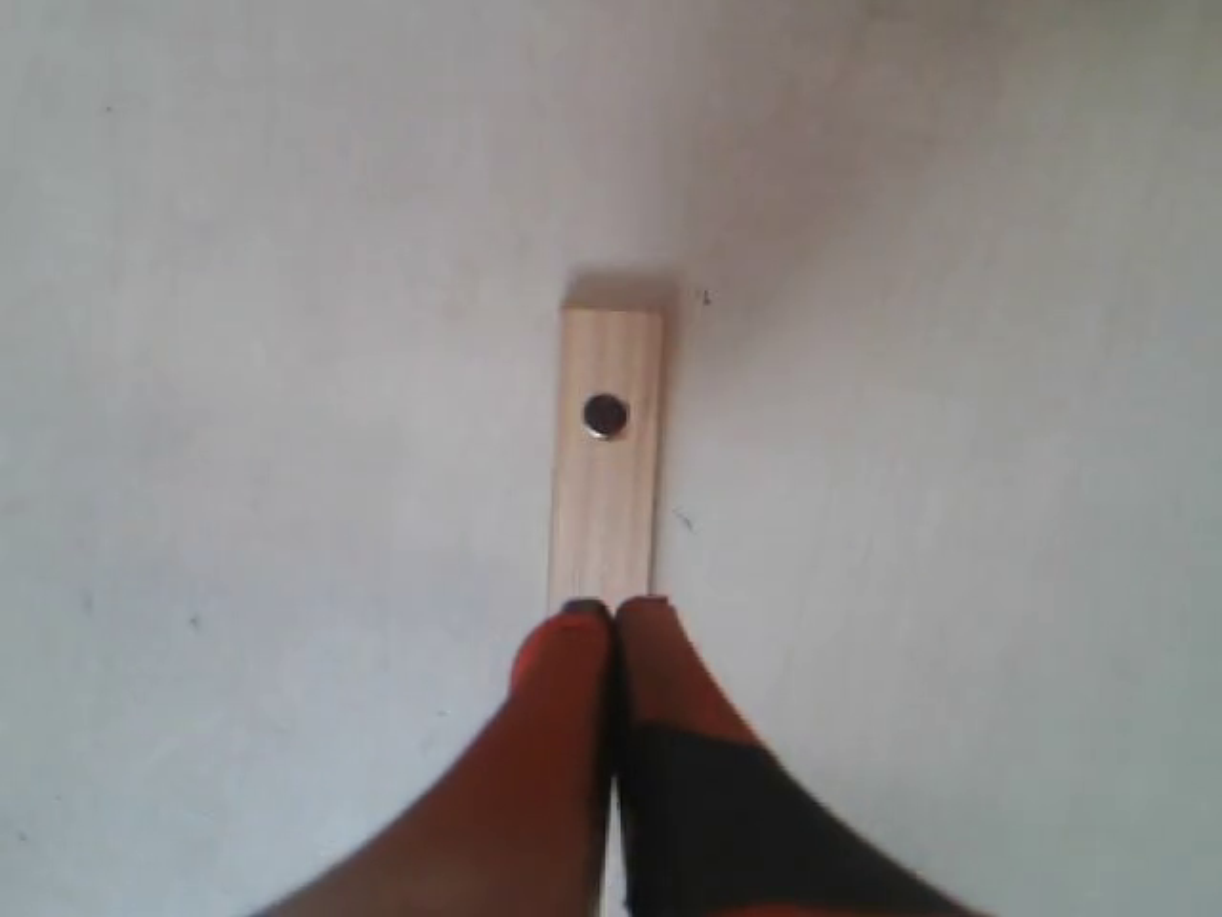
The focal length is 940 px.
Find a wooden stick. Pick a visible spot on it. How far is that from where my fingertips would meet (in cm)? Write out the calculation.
Where the fingertips would meet: pixel (620, 666), depth ≈ 12.0 cm
Wooden stick: pixel (604, 482), depth ≈ 16.6 cm
Forward = object depth - fingertip depth = 16.6 - 12.0 = 4.6 cm
Right of the fingertips ≈ -0.2 cm
Down from the fingertips ≈ -2.0 cm
Distance = √(forward² + right² + down²) = √(4.6² + (-0.2)² + (-2.0)²) = 5.0 cm
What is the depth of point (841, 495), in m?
0.167
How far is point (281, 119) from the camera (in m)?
0.158
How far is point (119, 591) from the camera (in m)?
0.169
